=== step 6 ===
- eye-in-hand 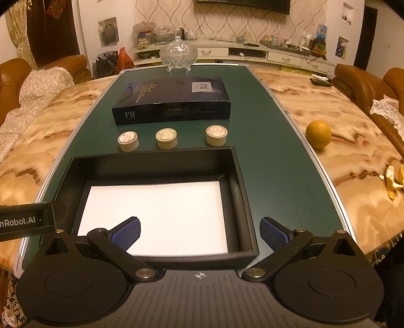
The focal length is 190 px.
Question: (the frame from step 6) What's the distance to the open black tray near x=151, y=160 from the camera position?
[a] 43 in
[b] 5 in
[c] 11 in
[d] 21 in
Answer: c

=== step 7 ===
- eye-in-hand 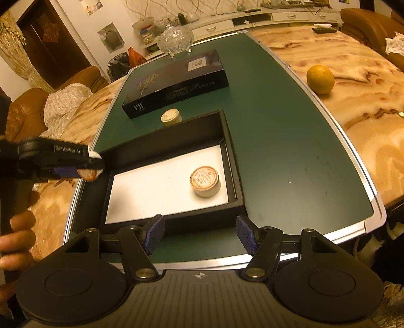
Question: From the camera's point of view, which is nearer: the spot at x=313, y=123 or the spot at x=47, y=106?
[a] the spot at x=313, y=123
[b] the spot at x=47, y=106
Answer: a

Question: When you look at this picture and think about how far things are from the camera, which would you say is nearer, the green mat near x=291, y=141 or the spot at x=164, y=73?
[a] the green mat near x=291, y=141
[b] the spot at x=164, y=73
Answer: a

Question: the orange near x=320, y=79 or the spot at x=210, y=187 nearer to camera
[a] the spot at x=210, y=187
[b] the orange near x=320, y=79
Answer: a

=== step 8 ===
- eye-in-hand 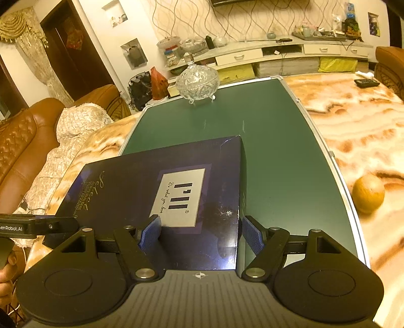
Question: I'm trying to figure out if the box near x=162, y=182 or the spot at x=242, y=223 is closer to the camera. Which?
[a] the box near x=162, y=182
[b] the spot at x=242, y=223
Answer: b

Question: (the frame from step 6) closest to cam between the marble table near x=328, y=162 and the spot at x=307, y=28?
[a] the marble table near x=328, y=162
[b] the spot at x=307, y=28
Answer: a

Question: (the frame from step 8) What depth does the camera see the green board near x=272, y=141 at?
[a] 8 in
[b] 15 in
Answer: b

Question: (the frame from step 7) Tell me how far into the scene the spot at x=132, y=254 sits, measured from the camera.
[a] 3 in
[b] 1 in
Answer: a

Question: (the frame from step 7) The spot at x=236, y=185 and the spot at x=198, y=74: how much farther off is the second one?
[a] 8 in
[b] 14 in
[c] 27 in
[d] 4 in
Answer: a

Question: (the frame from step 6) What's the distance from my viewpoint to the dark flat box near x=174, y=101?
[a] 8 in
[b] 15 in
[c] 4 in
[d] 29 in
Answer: b

